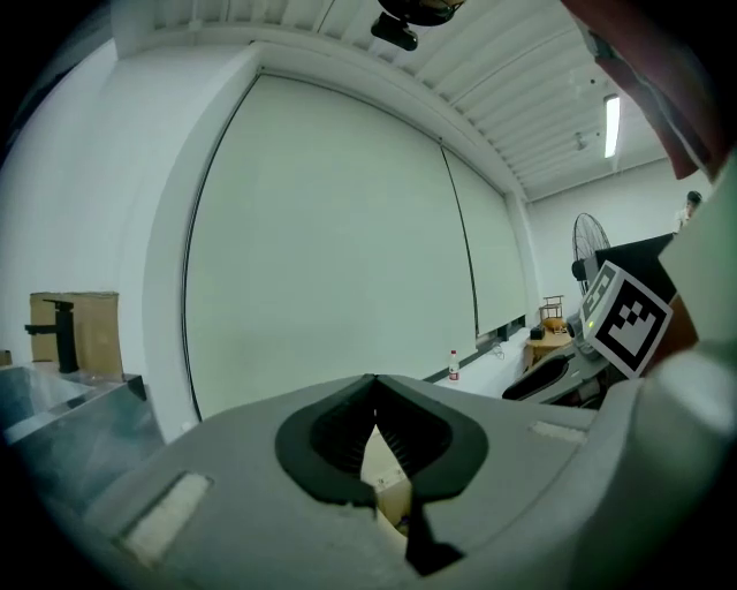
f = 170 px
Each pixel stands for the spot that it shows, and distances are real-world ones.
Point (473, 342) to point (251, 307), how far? 143.0 cm
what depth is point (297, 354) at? 61.9 cm
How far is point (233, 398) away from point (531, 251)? 340.5 cm
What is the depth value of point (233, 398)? 47.2 cm
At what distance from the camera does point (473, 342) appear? 120.1 cm
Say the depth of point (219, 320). 49.8 cm
